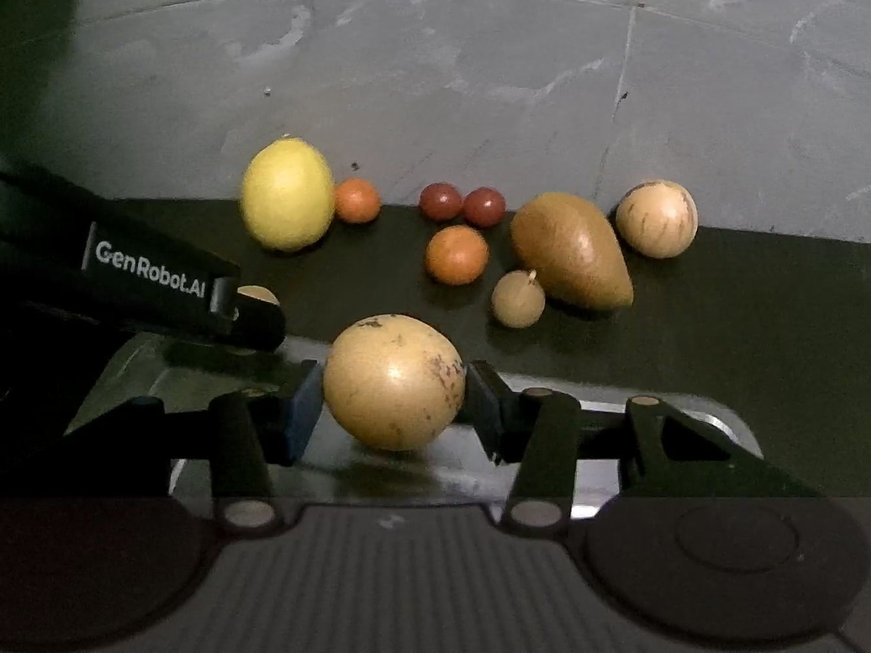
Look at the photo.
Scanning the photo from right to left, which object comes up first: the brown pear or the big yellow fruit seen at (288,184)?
the brown pear
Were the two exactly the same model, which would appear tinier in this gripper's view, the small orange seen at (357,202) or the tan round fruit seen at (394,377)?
the small orange
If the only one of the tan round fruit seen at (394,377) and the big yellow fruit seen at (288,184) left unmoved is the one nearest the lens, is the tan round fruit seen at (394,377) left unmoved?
yes
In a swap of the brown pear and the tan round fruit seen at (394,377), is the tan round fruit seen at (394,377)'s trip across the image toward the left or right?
right
